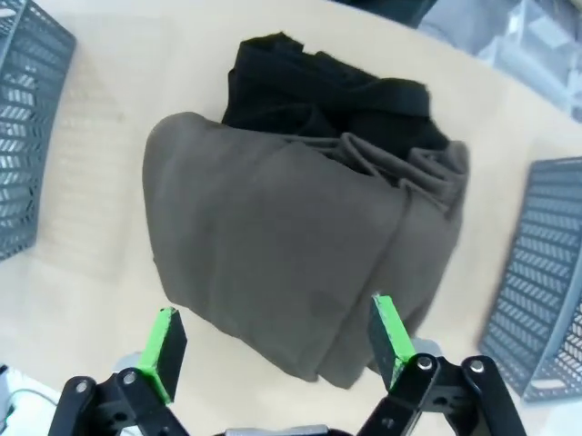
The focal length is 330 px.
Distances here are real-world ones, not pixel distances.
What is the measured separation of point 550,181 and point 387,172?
0.258 m

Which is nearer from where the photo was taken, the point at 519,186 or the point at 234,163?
the point at 234,163

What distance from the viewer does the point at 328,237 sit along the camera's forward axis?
18.2cm

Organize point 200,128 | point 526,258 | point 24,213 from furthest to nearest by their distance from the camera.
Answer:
point 526,258 > point 24,213 > point 200,128

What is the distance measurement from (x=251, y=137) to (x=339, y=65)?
0.357ft

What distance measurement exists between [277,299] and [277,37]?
0.722ft

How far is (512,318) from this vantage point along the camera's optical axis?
33.5 cm

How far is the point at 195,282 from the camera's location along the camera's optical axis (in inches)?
9.48

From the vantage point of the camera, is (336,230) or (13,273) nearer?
(336,230)

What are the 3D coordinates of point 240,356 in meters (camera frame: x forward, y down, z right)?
(0.372, 0.155, -0.060)

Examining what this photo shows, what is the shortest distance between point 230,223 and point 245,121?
0.115 meters

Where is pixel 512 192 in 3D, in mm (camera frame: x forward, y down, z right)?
(361, -45, 286)

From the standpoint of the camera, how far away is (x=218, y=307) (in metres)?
0.249

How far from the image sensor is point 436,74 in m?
0.334

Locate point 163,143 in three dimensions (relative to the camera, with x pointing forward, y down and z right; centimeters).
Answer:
(22.1, -6.0, -9.2)

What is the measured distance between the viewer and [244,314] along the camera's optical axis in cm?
23.6

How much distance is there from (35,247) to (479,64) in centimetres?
61.3

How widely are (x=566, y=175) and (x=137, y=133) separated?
0.489 m

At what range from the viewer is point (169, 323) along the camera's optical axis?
4.71 inches

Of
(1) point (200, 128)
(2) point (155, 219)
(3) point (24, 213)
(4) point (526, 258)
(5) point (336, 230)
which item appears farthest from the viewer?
(4) point (526, 258)

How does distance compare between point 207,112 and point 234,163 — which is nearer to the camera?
point 234,163

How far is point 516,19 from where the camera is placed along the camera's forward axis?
1051 mm

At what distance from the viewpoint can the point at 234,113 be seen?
11.36 inches
